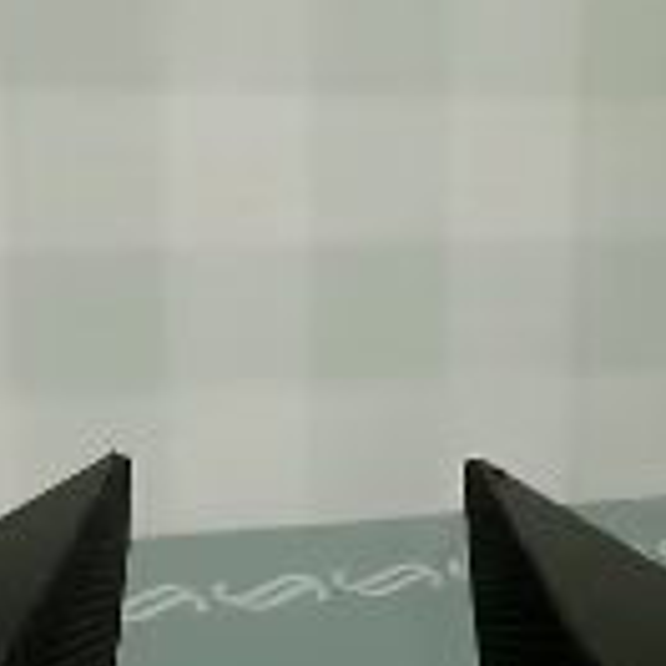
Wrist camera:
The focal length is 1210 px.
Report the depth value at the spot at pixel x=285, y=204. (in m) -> Around 0.319 m
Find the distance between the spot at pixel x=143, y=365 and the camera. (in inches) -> Around 12.4 in
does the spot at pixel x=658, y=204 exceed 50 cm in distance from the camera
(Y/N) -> N
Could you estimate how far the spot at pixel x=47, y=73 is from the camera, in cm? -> Around 29.5 cm
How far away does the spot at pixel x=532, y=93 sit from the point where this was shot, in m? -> Around 0.334 m
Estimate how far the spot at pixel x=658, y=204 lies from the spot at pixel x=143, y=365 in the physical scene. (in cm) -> Around 15.5 cm
